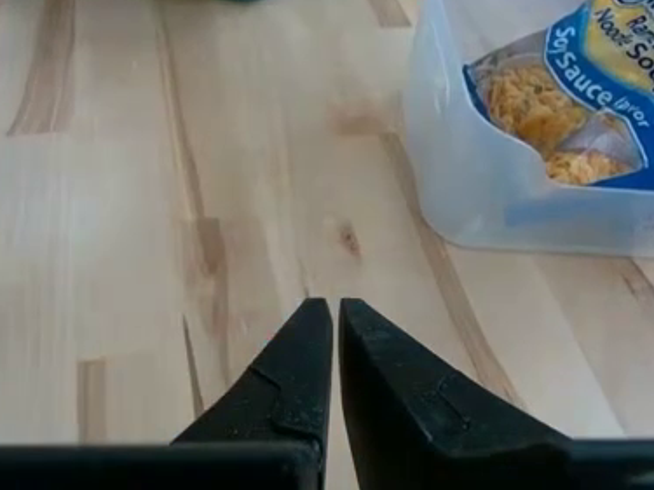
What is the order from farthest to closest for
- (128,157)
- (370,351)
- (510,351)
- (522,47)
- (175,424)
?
1. (522,47)
2. (128,157)
3. (510,351)
4. (175,424)
5. (370,351)

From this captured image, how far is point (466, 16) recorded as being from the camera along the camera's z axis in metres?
0.318

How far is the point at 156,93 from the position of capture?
12.14 inches

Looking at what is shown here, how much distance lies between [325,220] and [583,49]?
0.149 metres

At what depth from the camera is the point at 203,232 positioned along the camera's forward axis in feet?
0.863

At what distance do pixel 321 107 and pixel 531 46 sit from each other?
0.375 ft

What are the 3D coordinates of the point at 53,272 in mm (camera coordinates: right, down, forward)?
(-118, 12, 237)

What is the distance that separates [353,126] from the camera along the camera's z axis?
32.1cm

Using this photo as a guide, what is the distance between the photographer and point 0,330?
22.0 cm

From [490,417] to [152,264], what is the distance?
207 mm

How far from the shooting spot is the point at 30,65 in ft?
0.996

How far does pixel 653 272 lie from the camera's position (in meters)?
0.298

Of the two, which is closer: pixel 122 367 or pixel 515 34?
pixel 122 367

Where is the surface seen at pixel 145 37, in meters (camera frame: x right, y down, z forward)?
(-0.109, -0.125, 0.333)

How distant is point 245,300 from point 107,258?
0.209ft

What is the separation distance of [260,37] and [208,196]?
0.132 m

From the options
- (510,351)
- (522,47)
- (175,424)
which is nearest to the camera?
(175,424)

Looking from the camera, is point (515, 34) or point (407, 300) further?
point (515, 34)

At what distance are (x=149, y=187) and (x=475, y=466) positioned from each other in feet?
0.803

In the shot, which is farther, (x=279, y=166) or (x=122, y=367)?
(x=279, y=166)

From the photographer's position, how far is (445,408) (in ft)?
0.221

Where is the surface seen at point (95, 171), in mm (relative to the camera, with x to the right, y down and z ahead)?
(-114, -36, 271)

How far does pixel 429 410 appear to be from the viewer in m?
0.067
